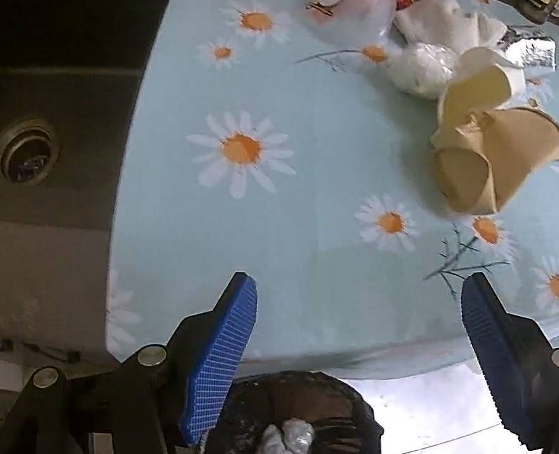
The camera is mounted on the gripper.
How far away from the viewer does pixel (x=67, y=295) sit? around 7.4 in
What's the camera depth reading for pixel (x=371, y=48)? around 12.1 in
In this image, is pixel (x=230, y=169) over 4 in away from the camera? yes
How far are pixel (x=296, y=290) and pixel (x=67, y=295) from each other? around 4.9 in
